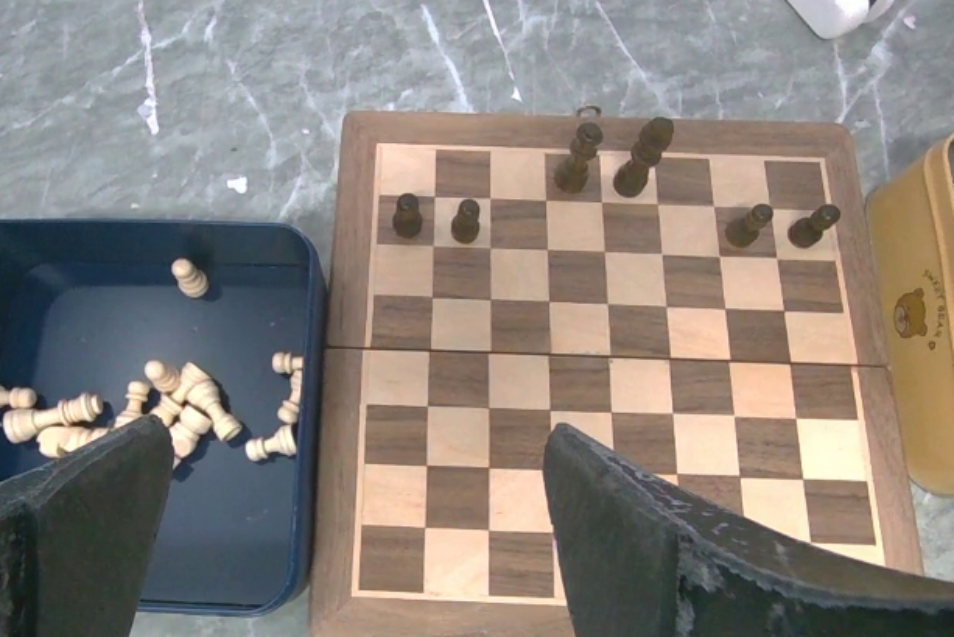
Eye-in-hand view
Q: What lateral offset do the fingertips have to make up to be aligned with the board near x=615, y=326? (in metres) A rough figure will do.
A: 0.13 metres to the right
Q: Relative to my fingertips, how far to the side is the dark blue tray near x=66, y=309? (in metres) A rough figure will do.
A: 0.18 metres to the left
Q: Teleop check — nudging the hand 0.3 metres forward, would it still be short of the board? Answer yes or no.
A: no
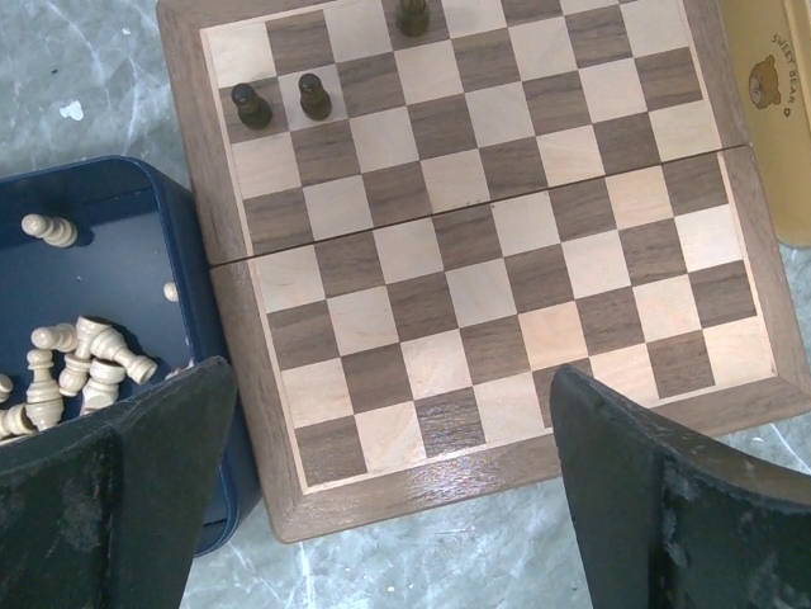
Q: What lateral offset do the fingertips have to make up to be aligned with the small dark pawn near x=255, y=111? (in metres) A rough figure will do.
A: 0.07 metres to the left
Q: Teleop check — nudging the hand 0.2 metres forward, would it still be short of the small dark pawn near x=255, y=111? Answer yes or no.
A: no
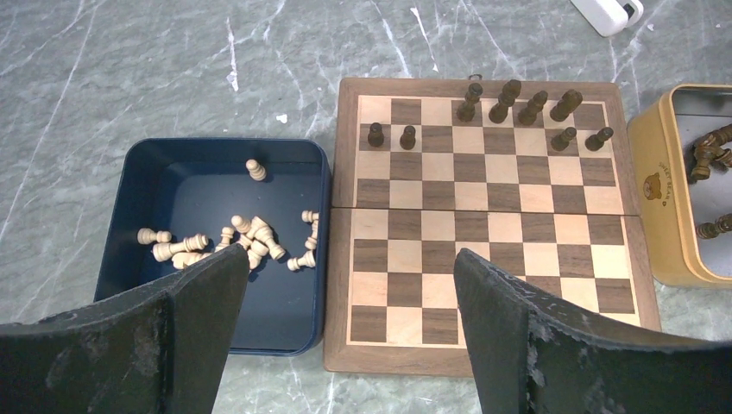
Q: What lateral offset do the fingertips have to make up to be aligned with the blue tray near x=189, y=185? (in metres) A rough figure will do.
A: 0.18 metres to the left
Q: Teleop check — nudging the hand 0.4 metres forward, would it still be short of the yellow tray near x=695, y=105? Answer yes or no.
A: no
